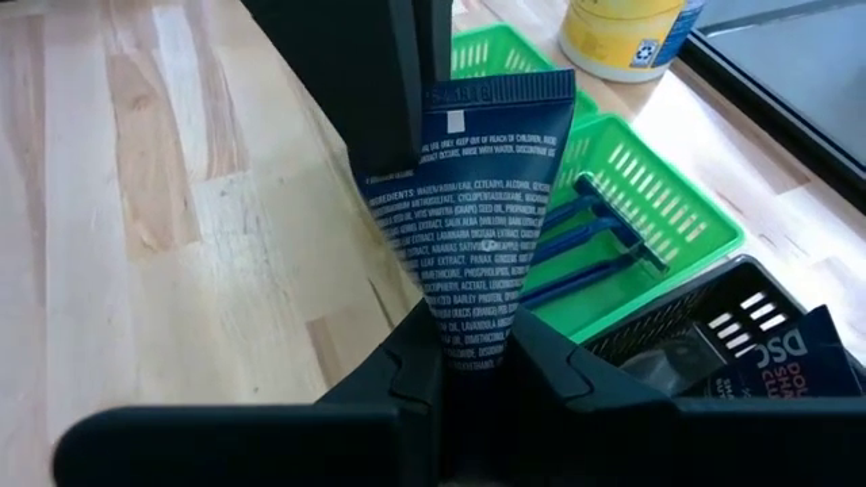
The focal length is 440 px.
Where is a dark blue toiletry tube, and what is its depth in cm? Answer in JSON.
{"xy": [458, 209], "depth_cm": 7.8}
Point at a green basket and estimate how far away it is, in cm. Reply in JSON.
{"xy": [690, 232], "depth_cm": 26.0}
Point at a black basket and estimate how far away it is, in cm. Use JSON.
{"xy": [735, 299], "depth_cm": 24.3}
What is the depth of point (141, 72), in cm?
36.2
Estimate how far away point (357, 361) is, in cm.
24.4
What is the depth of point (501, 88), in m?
0.080
